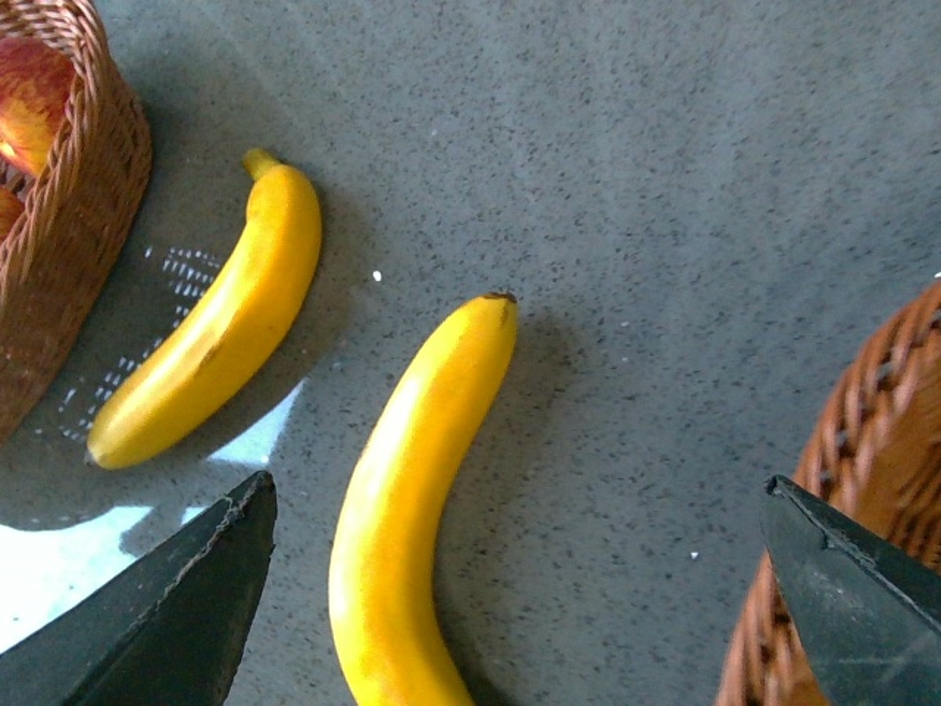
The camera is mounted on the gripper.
[request] In this picture, how far from the camera is the basket at 61,250, in cm?
[reply] 29.9
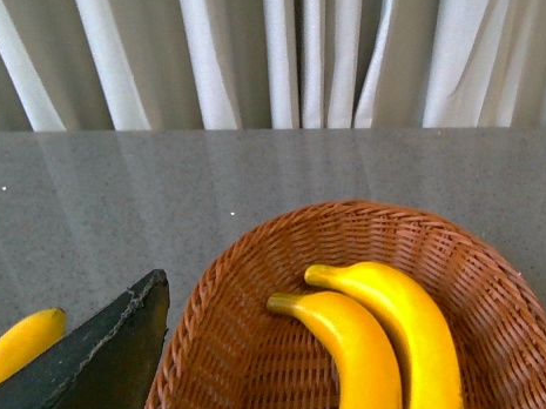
[request] In this picture, how far from the camera is the basket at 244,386, in cm?
[reply] 32.2
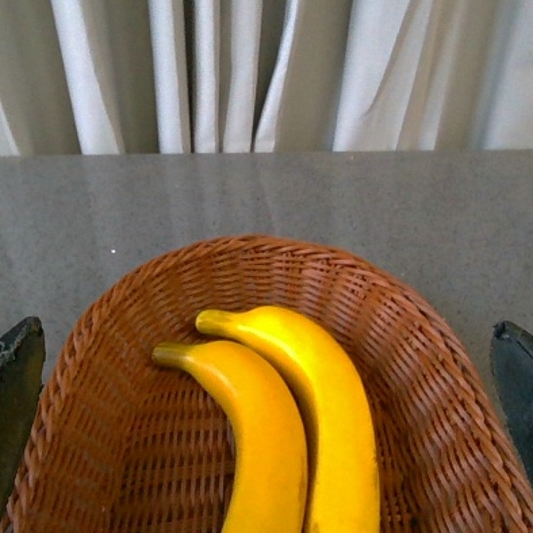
[request] In this picture, how far from the camera is the basket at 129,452, in cm?
[reply] 32.0
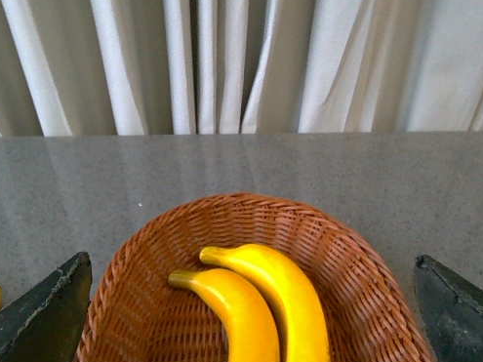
[request] In this picture, how far from the camera is the basket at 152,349, in cm?
[reply] 32.2
